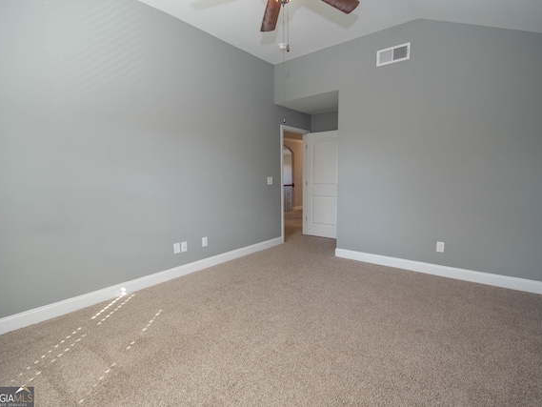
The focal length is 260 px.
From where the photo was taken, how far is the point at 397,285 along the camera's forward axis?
2.85 m

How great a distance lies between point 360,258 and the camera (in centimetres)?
371

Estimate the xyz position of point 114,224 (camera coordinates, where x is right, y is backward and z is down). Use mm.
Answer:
(-1591, -2683, 214)

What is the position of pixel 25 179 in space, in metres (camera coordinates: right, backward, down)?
(-2.00, -2.16, -0.19)

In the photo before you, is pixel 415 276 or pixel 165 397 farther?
pixel 415 276

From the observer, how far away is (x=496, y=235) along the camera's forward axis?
274cm

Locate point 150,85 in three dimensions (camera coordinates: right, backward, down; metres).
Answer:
(-1.32, -2.88, -1.30)

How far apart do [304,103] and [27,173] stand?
3.74 meters

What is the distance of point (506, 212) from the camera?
2677 millimetres

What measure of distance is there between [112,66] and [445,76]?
3567 mm

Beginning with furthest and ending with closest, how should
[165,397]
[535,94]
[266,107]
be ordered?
[266,107] > [535,94] > [165,397]

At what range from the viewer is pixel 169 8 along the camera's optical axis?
2.85m

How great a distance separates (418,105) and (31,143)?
12.9ft

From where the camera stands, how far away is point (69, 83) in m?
2.34

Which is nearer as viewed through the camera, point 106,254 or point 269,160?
point 106,254

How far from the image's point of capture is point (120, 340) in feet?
6.48

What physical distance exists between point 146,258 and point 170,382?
1.67 meters

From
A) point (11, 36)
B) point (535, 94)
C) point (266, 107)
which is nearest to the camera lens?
point (11, 36)

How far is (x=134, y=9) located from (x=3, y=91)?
4.82 feet

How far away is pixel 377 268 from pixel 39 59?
13.5 feet

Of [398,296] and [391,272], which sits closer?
[398,296]

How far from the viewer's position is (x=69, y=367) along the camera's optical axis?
67.1 inches

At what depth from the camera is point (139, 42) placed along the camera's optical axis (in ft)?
9.04
